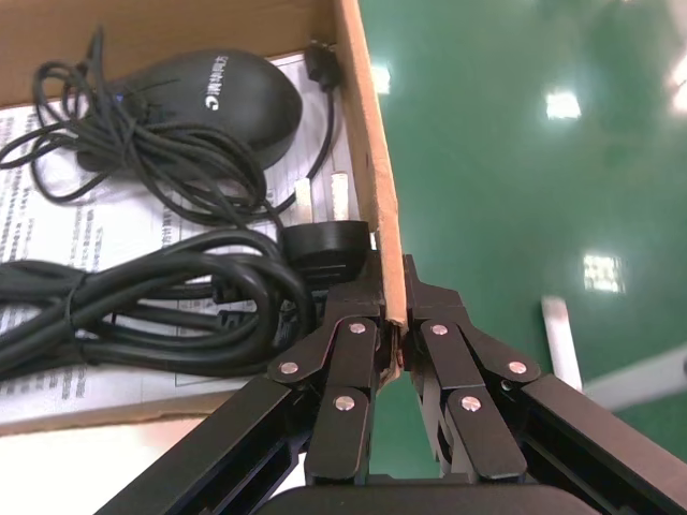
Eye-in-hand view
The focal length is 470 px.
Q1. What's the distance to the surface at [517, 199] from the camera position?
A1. It's about 1135 millimeters away.

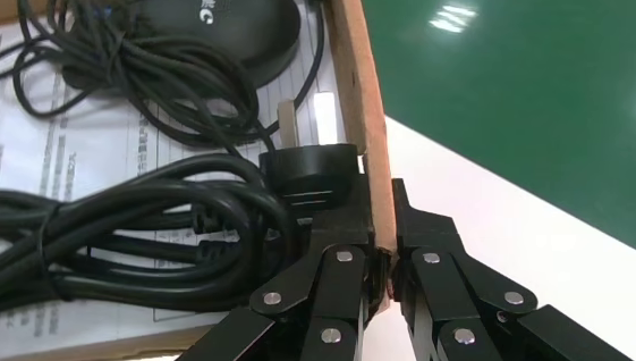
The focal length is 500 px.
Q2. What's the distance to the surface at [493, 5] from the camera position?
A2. It's about 560 millimeters away.

